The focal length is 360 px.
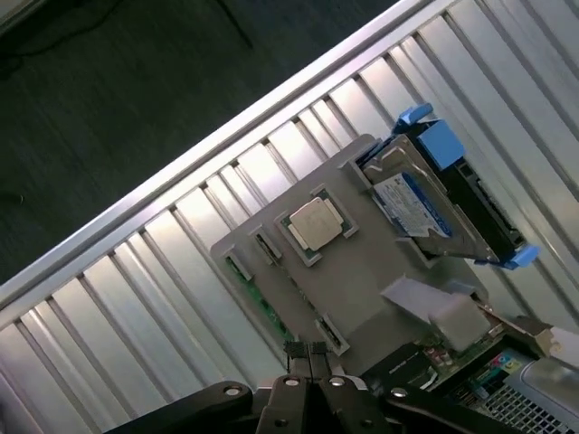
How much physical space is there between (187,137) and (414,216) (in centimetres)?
107.8

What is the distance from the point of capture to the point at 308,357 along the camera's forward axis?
138 mm

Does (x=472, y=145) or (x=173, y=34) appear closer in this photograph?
(x=472, y=145)

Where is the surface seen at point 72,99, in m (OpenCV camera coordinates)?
(-0.757, -0.425, 1.235)

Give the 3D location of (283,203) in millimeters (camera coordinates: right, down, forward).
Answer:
(-5, -18, 367)

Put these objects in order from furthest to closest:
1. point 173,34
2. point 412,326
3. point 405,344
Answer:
1. point 173,34
2. point 412,326
3. point 405,344

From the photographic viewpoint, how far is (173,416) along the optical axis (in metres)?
0.087

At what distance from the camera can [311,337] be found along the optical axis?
36.0cm

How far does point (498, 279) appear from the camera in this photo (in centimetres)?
37.6

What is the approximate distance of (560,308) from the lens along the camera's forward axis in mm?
377

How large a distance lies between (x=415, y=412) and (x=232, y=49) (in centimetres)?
135.2

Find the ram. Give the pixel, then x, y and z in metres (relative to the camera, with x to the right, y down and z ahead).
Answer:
[266,307], at (-0.022, 0.084, 0.347)

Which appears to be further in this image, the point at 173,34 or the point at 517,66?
the point at 173,34

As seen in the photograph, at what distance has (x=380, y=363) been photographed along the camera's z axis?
0.336m

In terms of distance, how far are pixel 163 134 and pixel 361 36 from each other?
3.267 feet

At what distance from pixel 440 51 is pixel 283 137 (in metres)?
0.196

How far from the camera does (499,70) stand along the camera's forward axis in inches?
15.14

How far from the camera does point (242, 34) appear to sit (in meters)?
1.237
